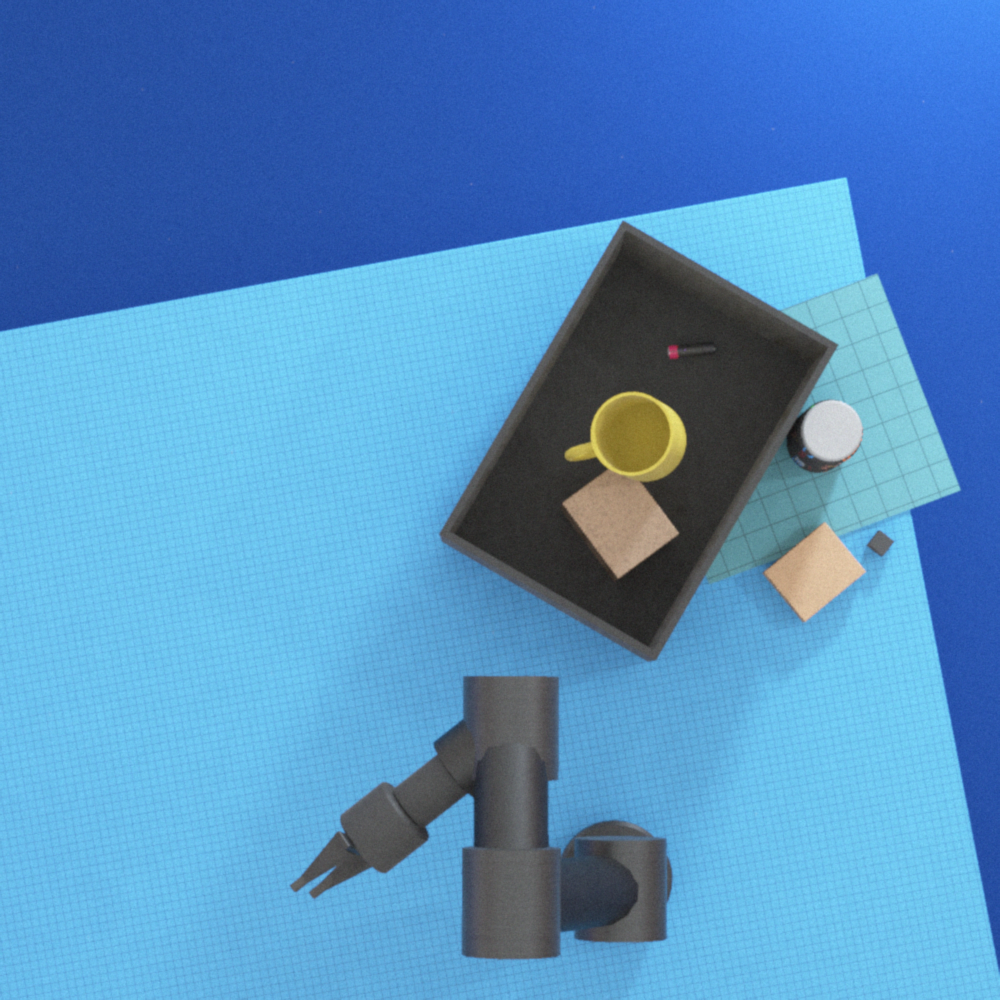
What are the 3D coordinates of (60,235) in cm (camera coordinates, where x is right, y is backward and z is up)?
(-57.2, -398.1, 34.4)

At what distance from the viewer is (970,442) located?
13.015 ft

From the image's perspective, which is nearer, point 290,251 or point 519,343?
point 519,343

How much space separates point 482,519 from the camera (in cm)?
333.9

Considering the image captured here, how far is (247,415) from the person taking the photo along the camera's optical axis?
335.2 centimetres

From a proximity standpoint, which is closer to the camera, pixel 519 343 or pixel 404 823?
pixel 404 823

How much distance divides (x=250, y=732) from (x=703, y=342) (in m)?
0.65

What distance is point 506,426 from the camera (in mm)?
3178

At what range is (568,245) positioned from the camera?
3.36m

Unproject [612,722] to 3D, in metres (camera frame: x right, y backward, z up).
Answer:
(0.123, -3.332, -0.242)

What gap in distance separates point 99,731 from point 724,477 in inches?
28.95

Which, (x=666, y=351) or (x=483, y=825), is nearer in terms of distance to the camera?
(x=483, y=825)

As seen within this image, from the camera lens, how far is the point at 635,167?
157.00 inches

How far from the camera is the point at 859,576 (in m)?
3.31

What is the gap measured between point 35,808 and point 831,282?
104.2 cm

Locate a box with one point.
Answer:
(618, 522)

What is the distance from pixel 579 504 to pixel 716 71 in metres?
0.96

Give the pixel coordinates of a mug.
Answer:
[634, 437]

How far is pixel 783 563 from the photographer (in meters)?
3.31
